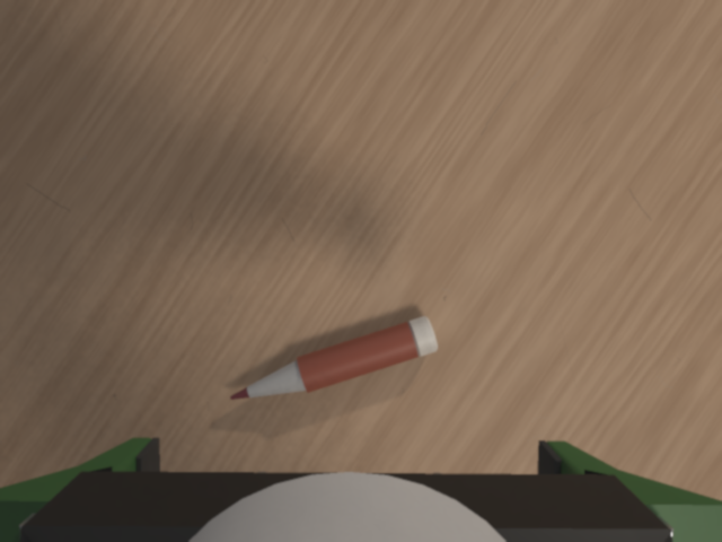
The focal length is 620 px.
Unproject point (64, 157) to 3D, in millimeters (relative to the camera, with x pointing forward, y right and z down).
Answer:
(275, -130, -50)

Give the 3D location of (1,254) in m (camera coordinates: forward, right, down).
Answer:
(0.275, -0.158, -0.007)

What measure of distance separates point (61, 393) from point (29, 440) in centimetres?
2.5

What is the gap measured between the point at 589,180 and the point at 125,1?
0.726 feet

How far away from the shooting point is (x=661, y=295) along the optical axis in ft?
0.944

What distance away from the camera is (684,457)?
0.953ft

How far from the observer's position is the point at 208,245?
0.279 m

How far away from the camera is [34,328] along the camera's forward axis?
0.277 meters

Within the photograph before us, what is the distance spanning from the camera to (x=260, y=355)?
0.922 feet

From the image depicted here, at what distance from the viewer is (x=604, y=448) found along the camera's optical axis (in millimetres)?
289

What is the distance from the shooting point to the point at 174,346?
0.917ft

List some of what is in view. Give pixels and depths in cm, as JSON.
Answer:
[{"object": "marker", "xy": [348, 359], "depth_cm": 26.7}]

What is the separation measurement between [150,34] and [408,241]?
14.6cm

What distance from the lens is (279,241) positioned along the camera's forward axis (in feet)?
0.918

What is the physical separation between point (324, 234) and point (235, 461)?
0.110m
